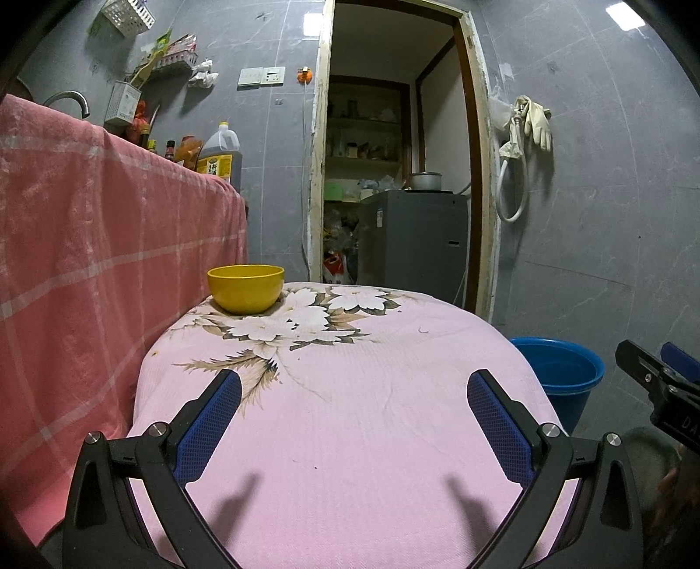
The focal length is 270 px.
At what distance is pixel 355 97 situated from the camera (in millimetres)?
1885

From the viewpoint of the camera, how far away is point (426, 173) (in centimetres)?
140.0

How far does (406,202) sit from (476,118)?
559mm

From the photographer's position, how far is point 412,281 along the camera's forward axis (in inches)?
53.49

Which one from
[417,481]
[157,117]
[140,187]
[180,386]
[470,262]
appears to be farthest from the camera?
[470,262]

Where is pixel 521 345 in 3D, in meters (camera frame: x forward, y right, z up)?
(0.539, 0.402, -0.119)

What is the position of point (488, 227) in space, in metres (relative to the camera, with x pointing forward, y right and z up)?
(0.995, 0.572, 0.282)

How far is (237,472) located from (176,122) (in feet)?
3.60

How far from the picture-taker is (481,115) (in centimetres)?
89.1

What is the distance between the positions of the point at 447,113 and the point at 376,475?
77.37 inches

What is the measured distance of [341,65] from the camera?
1623 mm

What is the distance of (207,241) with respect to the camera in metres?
0.46

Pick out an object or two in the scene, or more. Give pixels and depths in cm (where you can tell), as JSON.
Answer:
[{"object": "doorway", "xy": [393, 174], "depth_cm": 213.4}, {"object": "pink flowered cloth", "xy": [350, 438], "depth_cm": 16.1}, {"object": "red checked towel", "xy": [86, 262]}, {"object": "yellow bowl", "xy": [244, 288], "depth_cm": 39.0}, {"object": "grey appliance", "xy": [411, 244], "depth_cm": 131.2}, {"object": "oil jug", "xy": [218, 156], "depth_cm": 62.3}]

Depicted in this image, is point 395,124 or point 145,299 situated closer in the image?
point 145,299

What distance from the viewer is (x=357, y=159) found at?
204.1 cm

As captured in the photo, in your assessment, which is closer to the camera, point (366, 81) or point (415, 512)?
point (415, 512)

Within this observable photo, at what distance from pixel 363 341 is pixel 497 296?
0.95 meters

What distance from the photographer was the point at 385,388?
0.22 m
